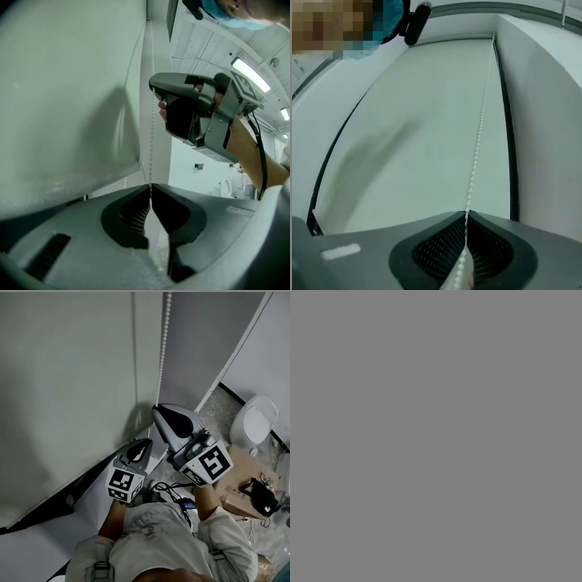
which one closer to camera, point (x=418, y=102) or point (x=532, y=192)? -> point (x=532, y=192)
which one closer to camera, point (x=374, y=103) or point (x=505, y=86)? -> point (x=505, y=86)
which one closer to camera, point (x=535, y=187) or point (x=484, y=58)? -> point (x=535, y=187)
How far is it from point (x=484, y=58) over to point (x=535, y=187)? Report lengths in meters. -> 0.653 metres
distance camera point (x=378, y=97)
Report lengths in meters. -> 0.533 metres
